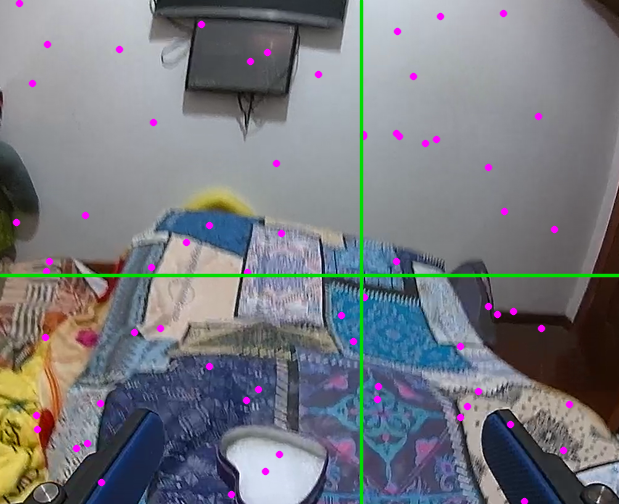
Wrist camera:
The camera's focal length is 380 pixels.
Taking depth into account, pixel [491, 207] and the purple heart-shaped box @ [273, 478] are 6 feet apart.
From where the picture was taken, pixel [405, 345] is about 2 feet away.
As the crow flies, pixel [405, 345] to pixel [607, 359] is 6 feet.
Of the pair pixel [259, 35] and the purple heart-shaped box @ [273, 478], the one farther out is pixel [259, 35].
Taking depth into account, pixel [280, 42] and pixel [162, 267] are 3 feet apart.
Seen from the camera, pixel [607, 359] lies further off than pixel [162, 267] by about 3 feet.
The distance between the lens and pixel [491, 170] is 5 feet.
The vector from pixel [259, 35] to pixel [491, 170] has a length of 4 feet.
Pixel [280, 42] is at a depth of 4 feet.
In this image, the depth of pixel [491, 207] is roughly 6 feet.
